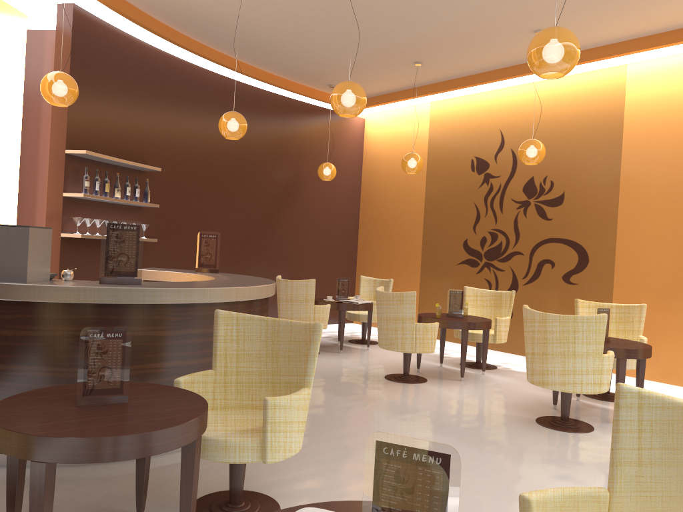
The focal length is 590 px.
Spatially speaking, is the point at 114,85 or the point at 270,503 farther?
the point at 114,85

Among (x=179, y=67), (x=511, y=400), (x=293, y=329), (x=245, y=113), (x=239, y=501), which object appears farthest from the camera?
(x=245, y=113)

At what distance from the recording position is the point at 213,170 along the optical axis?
27.5 ft

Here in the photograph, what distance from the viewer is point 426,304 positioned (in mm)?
9434

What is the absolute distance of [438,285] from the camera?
9.26 meters

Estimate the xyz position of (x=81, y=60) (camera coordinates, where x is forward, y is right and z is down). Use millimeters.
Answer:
(6284, -2760, -2080)

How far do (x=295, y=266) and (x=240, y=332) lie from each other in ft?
20.6

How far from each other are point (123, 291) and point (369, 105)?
7167 millimetres

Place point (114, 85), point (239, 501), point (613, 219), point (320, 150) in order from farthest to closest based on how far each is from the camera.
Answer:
point (320, 150) → point (613, 219) → point (114, 85) → point (239, 501)

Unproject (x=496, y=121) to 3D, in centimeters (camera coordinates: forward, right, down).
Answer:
(858, 225, -195)

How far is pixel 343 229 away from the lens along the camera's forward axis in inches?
411

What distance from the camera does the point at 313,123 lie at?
9.86 meters

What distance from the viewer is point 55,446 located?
2.10 m

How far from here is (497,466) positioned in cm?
402

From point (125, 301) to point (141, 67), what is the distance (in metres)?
4.54

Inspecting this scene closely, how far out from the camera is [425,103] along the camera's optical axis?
9600mm

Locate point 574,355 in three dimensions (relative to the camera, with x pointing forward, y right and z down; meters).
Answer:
(4.79, 1.89, 0.81)

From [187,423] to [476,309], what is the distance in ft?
20.2

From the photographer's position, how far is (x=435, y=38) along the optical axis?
7.07 meters

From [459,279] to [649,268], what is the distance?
274 cm

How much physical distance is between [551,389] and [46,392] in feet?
12.5

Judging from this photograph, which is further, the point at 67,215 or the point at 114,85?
the point at 114,85
